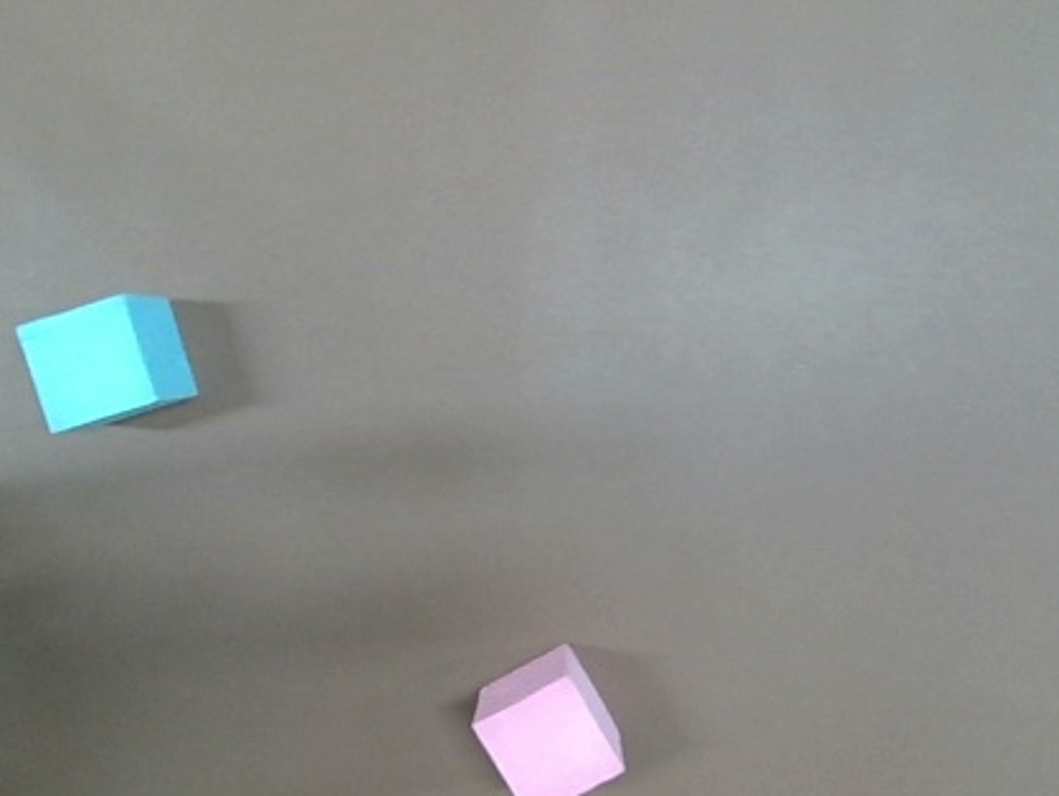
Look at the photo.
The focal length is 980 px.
Operator: The pink block near 551,731: which way does the light blue block near 105,361 have to move to get there, right or left?
(A) left (B) right
Robot: B
Operator: Is the light blue block near 105,361 less wide than 5 inches?
(A) Yes (B) No
Robot: A
Operator: With the pink block near 551,731 as the reference, is the light blue block near 105,361 down or up on screen?
(A) down (B) up
Robot: B
